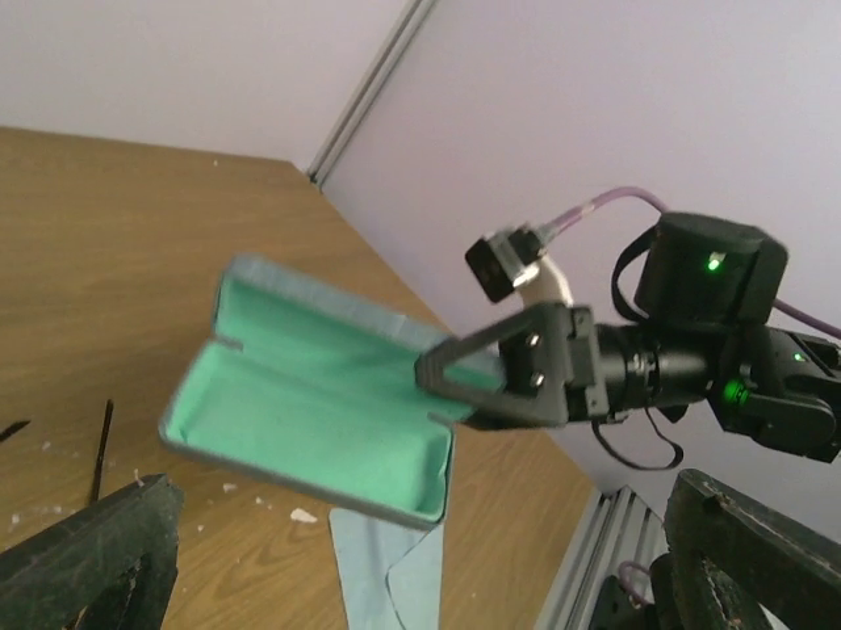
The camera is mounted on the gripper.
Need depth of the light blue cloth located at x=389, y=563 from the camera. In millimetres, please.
around 424 millimetres
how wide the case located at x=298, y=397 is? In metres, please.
around 0.108 metres
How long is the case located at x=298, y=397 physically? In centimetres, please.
around 16.0 centimetres
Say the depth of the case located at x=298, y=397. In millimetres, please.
around 304 millimetres
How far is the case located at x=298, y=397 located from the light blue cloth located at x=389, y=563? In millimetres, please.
around 202 millimetres
